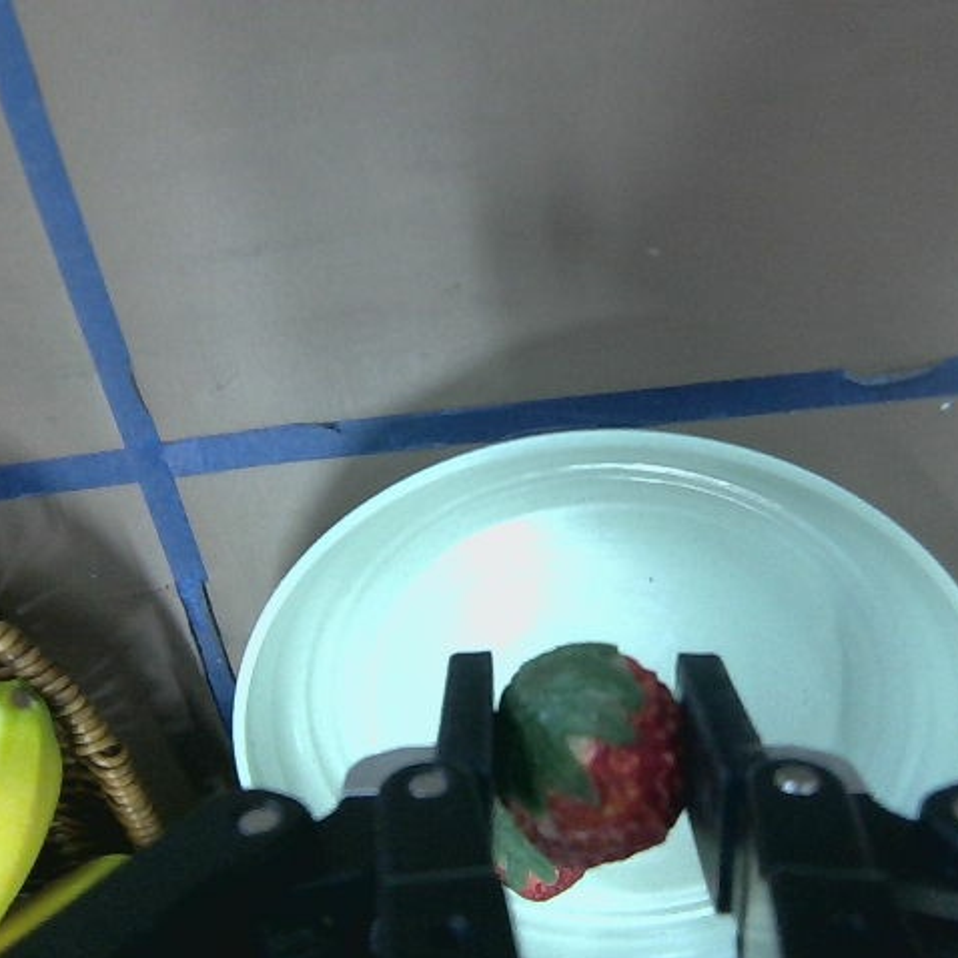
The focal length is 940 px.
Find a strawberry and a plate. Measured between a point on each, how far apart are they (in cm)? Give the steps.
Strawberry: pixel (584, 764), depth ~ 12.7 cm
Plate: pixel (828, 644), depth ~ 24.2 cm
Difference across the image ~ 7.1 cm
Depth difference = 24.2 - 12.7 = 11.5 cm
Straight-line distance = sqrt(difference across the image**2 + depth difference**2) = sqrt(7.1**2 + 11.5**2) = 13.5 cm
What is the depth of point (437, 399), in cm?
22.7
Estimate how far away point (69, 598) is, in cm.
26.2
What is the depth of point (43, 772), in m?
0.22
